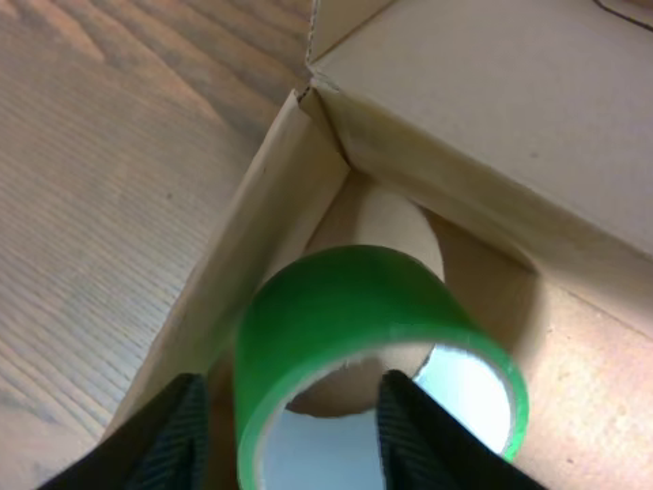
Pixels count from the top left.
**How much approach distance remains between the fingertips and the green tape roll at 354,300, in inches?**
1.3 in

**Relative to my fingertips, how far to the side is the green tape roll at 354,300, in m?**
0.017 m to the right

